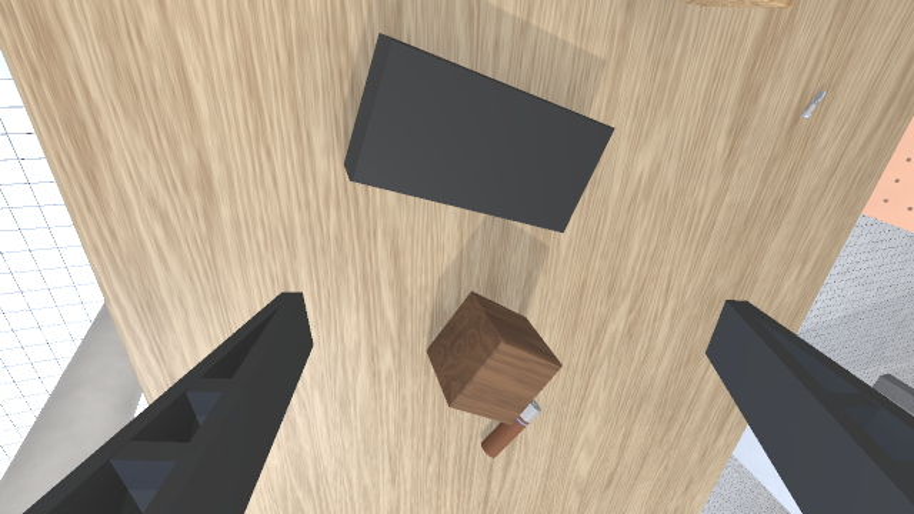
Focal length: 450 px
- the bolt alignment move from the gripper axis: 20.1 cm to the right, then 0.2 cm up.
- range to the block located at (490, 360) from gripper tips: 13.3 cm.
- delta to the box located at (470, 140) (gripper frame): 0.8 cm to the left, then 0.8 cm up, then 11.2 cm forward.
- the surface at (854, 39) ahead of fingertips along the gripper's axis: 22.0 cm.
- the surface at (576, 84) horizontal side vs hand: Right.
- the battery approach depth from the jaw tips: 13.4 cm.
- TCP correction for the surface at (664, 373): 15.6 cm to the right, then 20.9 cm down.
